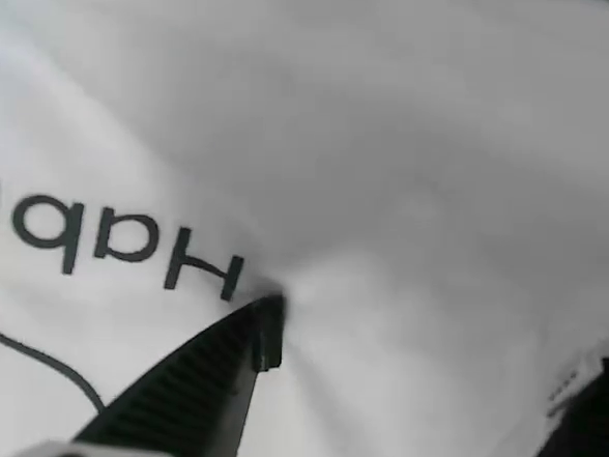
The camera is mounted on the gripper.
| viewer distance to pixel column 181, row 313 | 13 centimetres |
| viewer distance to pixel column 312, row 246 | 12 centimetres |
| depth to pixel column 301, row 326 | 13 centimetres |
